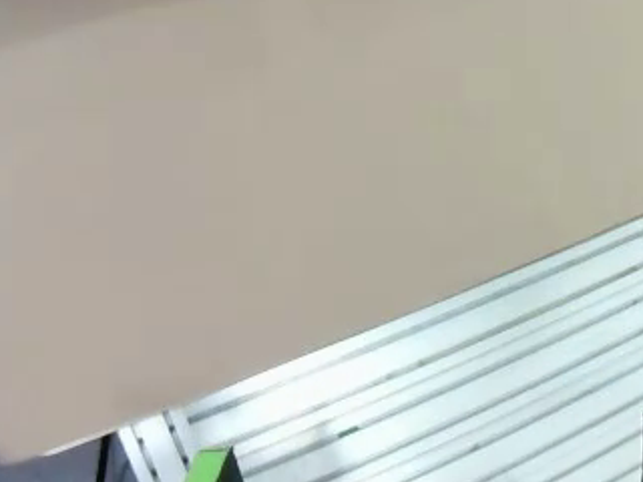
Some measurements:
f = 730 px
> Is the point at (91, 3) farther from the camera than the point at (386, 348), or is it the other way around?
The point at (386, 348)
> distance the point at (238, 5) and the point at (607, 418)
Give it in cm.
49.9cm
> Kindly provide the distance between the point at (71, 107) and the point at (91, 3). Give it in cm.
8.4cm
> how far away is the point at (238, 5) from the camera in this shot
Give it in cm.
53.0cm
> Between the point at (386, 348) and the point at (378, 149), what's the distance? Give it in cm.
20.0cm
